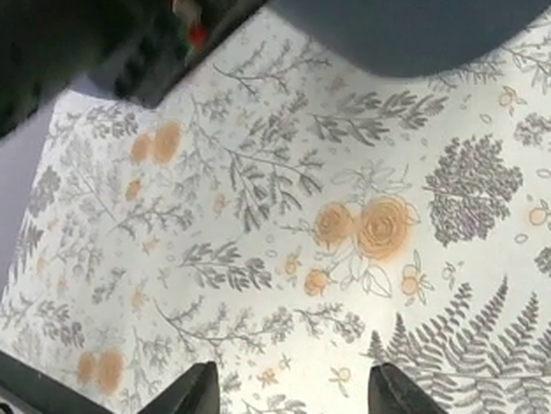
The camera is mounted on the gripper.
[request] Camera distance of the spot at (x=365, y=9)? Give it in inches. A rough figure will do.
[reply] 14
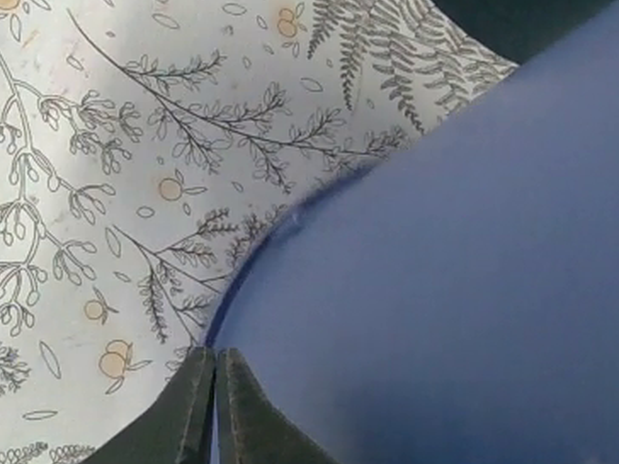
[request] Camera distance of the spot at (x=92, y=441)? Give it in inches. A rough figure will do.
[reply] 8
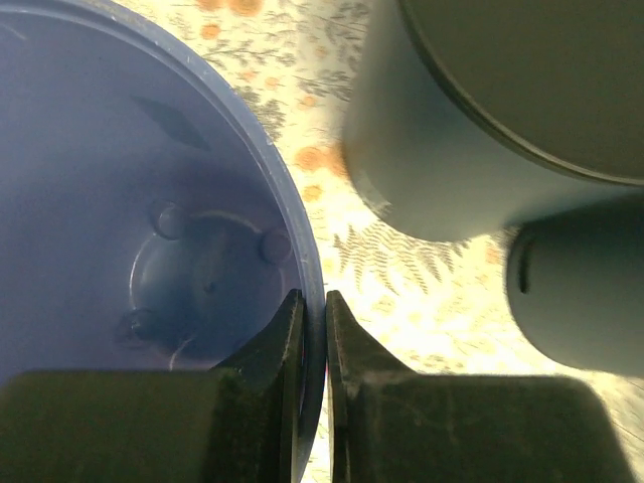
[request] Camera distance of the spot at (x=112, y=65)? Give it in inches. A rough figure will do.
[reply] 6
